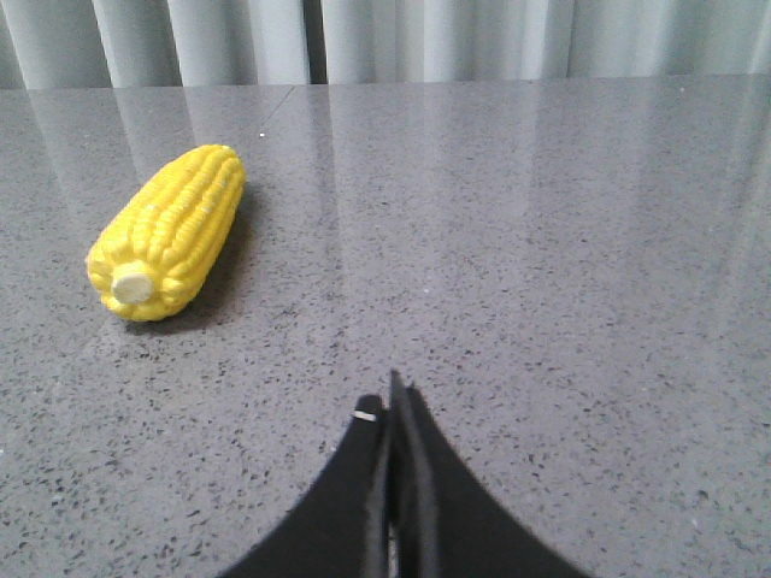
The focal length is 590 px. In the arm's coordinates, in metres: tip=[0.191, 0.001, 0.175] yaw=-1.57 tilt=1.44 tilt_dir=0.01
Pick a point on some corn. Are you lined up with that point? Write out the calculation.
Corn: pixel (166, 235)
Spot straight below the gripper: below the picture
Error right in the picture: about -0.097 m
Error up in the picture: about 0.146 m
Picture right, in the arm's axes = (cos(yaw), sin(yaw)) = (cos(-1.57), sin(-1.57)) = (0.001, -1.000)
Picture up, in the arm's axes = (-sin(yaw), cos(yaw)) = (1.000, 0.001)
Move = error right * picture right + error up * picture up = -0.097 * (0.001, -1.000) + 0.146 * (1.000, 0.001) = (0.146, 0.097) m
Target = tip + move = (0.191, 0.001) + (0.146, 0.097) = (0.337, 0.098) m
Distance to move = sqrt(0.146^2 + 0.097^2) = 0.175 m
Lined up (within 0.02 m)? 0.175 >= 0.02, so no
